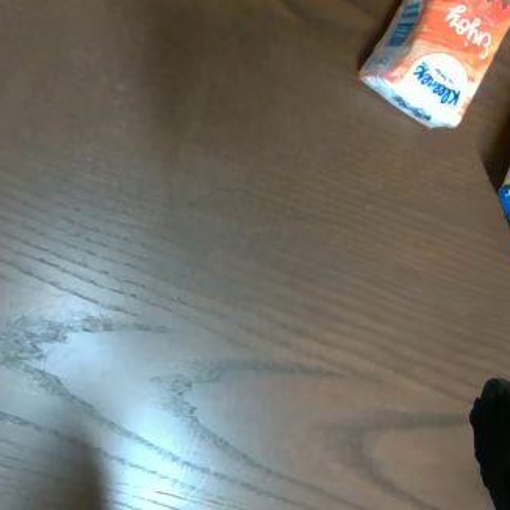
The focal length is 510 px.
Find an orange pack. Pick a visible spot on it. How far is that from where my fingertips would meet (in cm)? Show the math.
Where the fingertips would meet: at (220, 409), depth ≈ 9.5 cm
Orange pack: at (432, 55), depth ≈ 24.5 cm
Forward = object depth - fingertip depth = 24.5 - 9.5 = 15.0 cm
Right of the fingertips ≈ 10.1 cm
Down from the fingertips ≈ -11.8 cm
Straight-line distance = √(forward² + right² + down²) = √(15.0² + 10.1² + (-11.8)²) = 21.6 cm
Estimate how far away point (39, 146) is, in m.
0.259
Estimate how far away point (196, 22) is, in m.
0.261
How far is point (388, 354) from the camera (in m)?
0.306
